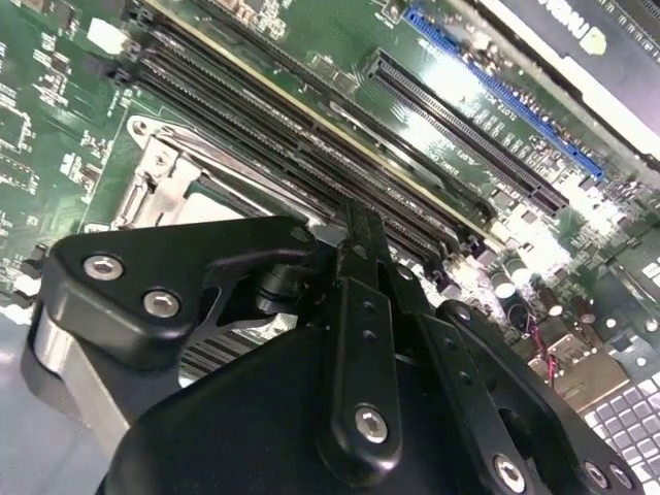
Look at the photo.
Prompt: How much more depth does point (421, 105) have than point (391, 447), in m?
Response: 0.082

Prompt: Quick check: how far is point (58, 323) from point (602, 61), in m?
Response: 0.106

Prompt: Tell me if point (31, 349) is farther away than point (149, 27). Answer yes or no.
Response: no

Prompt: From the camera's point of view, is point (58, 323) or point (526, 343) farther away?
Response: point (526, 343)

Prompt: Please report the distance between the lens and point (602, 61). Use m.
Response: 0.072

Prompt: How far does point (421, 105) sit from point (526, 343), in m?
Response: 0.127

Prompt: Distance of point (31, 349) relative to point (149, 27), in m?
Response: 0.104

